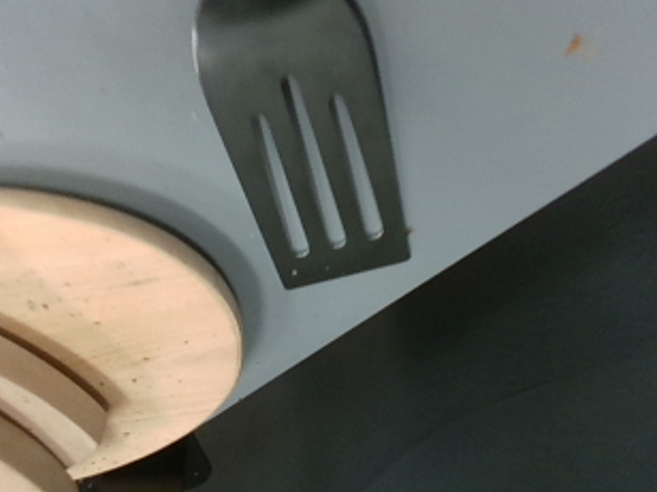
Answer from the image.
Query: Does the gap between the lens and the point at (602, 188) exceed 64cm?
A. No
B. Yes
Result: A.
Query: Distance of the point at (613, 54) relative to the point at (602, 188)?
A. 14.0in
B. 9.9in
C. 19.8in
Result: B.
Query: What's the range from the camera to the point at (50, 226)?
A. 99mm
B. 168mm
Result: B.
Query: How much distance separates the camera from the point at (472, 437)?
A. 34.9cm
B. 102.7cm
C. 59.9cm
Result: A.
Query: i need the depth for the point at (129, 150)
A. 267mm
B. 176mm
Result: B.
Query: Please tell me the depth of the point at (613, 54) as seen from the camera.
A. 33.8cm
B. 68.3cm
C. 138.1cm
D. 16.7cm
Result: D.
